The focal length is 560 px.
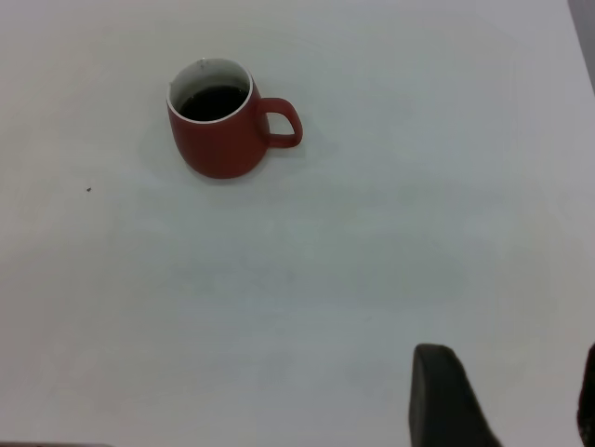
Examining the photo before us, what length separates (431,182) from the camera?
559 millimetres

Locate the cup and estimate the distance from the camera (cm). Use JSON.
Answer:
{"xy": [219, 130], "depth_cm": 50.9}

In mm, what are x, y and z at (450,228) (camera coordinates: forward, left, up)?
(533, -148, 0)

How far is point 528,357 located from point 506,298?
0.053 metres

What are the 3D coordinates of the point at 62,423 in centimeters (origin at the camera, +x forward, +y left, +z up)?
(45.9, 18.4, -15.7)

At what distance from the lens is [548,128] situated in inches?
23.06

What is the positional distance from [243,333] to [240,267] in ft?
0.209

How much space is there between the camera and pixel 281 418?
0.454 meters

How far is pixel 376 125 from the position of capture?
0.596 metres

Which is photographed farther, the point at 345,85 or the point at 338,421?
the point at 345,85

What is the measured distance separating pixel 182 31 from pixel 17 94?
0.200 metres

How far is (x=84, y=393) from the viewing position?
1.541ft

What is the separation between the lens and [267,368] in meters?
0.474

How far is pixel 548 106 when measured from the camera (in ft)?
1.967

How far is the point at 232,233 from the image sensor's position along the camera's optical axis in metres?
0.539

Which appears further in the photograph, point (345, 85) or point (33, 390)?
point (345, 85)

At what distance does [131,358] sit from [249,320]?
4.10 inches

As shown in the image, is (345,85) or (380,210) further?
(345,85)
